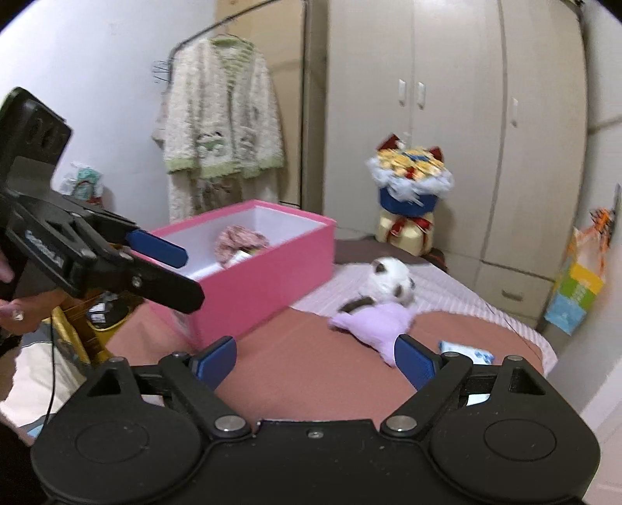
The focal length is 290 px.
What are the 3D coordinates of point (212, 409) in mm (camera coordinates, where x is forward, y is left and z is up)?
(61, 24, -32)

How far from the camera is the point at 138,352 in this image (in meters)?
0.350

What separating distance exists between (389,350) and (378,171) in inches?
24.98

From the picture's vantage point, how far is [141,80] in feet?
3.662

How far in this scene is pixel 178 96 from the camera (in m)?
0.884

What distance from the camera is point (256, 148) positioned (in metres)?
1.227

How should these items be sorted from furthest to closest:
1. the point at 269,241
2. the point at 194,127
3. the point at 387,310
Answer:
the point at 194,127 > the point at 269,241 > the point at 387,310

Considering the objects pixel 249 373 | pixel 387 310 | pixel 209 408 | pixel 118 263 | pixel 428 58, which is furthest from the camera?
pixel 428 58

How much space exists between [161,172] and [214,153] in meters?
0.694

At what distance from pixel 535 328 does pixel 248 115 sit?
1.593 meters

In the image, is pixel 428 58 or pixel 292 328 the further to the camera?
pixel 428 58

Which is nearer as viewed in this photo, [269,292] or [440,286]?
[269,292]

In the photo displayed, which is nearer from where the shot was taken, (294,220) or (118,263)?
(118,263)

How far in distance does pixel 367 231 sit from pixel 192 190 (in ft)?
2.553

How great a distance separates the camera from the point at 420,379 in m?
0.103

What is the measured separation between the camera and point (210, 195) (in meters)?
1.667

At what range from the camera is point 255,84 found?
3.573ft

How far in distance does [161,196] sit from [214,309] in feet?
5.143

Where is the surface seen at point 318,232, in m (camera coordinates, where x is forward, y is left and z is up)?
(0.454, -0.006, 0.066)

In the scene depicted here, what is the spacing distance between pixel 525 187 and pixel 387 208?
549 millimetres

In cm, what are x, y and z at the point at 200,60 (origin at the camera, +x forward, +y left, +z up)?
(86.7, 46.1, 86.9)

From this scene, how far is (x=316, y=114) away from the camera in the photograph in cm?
124.4

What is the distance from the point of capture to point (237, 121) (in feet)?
3.622
